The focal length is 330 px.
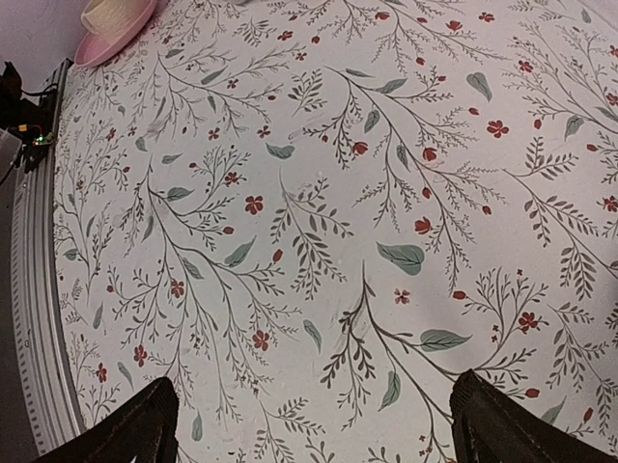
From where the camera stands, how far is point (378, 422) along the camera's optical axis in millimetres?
184

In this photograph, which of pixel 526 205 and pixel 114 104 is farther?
pixel 114 104

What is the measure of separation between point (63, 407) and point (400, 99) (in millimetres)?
469

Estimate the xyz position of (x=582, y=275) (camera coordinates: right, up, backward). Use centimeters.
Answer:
(18.4, -3.1, -16.8)

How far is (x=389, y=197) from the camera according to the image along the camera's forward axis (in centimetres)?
22.7

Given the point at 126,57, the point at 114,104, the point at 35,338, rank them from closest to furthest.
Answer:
the point at 35,338
the point at 114,104
the point at 126,57

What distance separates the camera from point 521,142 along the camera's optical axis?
20.7cm

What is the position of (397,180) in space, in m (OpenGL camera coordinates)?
(0.062, 0.035, -0.229)

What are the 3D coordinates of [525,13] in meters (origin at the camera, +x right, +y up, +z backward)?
(0.221, 0.221, -0.237)

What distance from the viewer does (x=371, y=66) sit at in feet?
0.875

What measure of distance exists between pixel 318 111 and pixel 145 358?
10.29 inches

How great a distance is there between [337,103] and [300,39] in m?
0.106

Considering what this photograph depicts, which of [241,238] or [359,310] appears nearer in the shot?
[359,310]

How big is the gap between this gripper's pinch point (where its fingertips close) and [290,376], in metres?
0.127

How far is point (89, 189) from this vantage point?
0.339 meters

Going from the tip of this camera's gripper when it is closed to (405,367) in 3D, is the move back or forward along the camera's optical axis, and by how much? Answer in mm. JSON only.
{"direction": "forward", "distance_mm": 97}

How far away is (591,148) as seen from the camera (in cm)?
18.7

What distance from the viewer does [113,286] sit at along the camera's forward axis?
0.923 ft

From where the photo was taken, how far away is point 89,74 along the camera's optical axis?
1.484 feet

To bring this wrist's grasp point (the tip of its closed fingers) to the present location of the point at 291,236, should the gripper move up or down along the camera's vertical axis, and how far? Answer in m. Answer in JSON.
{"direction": "up", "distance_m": 0.047}

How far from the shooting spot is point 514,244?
0.625ft

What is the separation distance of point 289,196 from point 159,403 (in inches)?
7.38

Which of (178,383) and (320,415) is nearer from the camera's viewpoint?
(320,415)

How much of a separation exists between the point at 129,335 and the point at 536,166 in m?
0.365

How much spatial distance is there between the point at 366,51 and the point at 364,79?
3.7 centimetres

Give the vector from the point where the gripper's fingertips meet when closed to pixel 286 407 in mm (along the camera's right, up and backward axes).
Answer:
(-18, -70, -110)

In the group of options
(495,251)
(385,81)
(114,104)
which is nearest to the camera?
(495,251)
